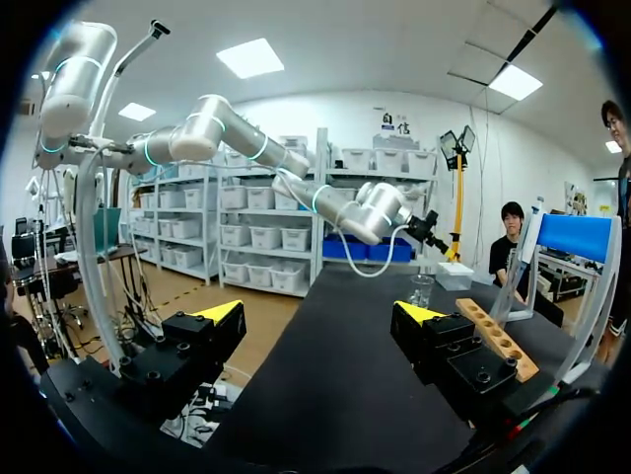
Of the spot at [337, 114] and the spot at [405, 252], the one nearer the lens is the spot at [405, 252].
distance from the spot at [446, 258] to the spot at [301, 131] is roughly 2.42m
The spot at [378, 105] and the spot at [201, 277] sit about 3.25m from each other.
The estimated depth of the spot at [201, 277] from the camera is 2.45m.
